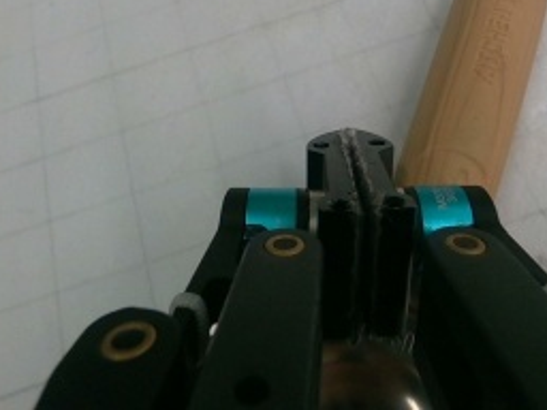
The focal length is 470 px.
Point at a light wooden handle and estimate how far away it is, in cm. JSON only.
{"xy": [486, 58], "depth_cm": 10.8}
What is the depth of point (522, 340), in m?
0.051
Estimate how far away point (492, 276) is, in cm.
6.1
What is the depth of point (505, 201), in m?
0.113
